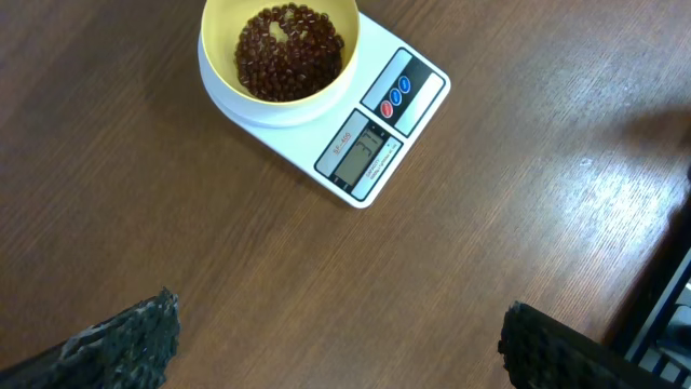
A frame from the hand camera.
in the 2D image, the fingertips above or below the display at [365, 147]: Below.
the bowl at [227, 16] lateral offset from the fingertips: Left: 0.10 m.
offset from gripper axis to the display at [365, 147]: Right: 0.02 m, down: 0.03 m.
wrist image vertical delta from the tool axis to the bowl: Up: 0.08 m.
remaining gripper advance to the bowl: 0.25 m.
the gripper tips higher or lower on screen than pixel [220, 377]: Higher.
